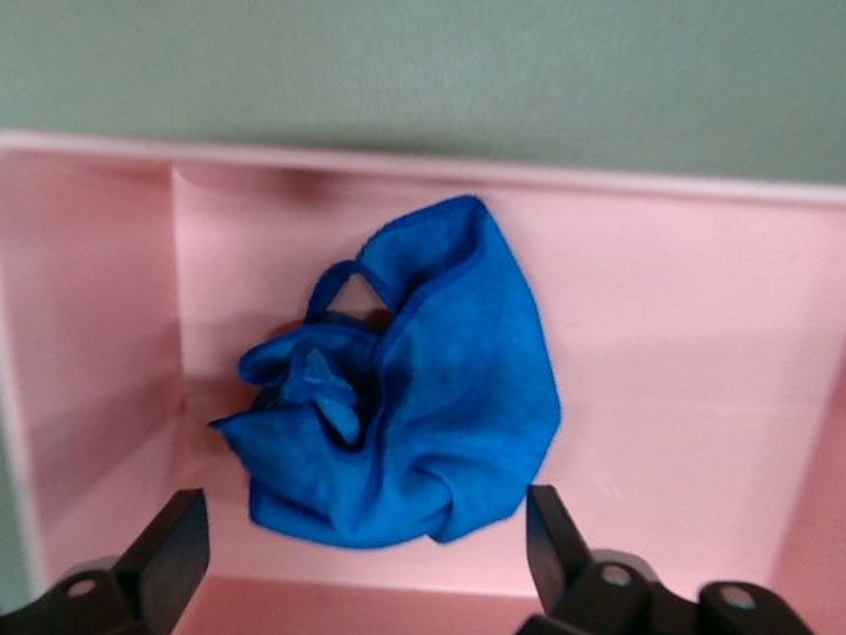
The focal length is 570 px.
Does the TCP fall short of the blue rag near x=408, y=430 after 4cm along its heading? yes
Is the closest approach of the TCP's axis to the blue rag near x=408, y=430 within 3cm? yes
